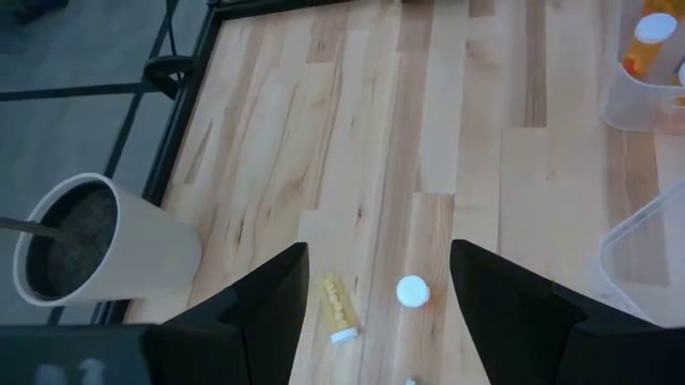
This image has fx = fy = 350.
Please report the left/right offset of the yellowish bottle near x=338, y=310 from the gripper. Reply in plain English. 19 mm to the left to line up with the yellowish bottle near x=338, y=310.
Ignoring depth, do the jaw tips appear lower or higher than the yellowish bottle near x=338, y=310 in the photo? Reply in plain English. The jaw tips are higher in the photo.
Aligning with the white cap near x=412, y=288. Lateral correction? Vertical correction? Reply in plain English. You'd go 46 mm to the right and 118 mm down.
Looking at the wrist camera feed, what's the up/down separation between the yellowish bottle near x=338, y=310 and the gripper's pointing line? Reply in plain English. Approximately 184 mm down.
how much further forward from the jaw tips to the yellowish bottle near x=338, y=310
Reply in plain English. Close to 207 mm.
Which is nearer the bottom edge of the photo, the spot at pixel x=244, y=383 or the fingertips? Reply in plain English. The spot at pixel x=244, y=383 is closer to the bottom edge than the fingertips.
